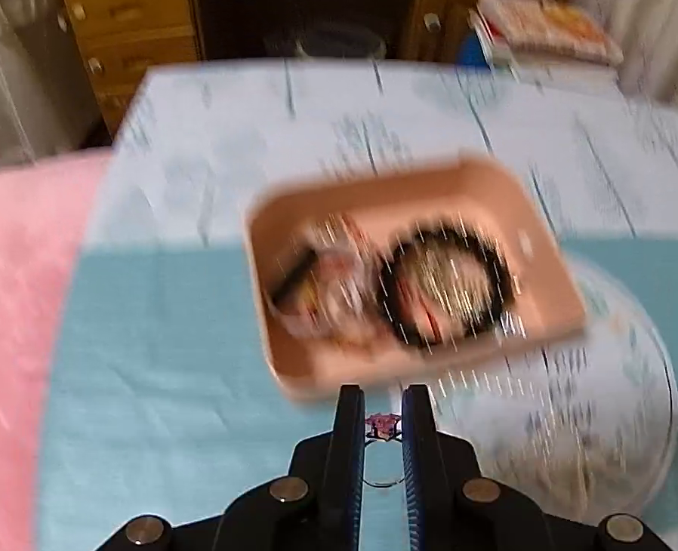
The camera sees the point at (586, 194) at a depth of 34.4 centimeters.
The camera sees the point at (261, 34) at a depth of 117.7 centimeters.
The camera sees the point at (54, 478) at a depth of 22.4 centimeters.
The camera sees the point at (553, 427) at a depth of 24.7 centimeters.
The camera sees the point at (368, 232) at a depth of 31.3 centimeters.
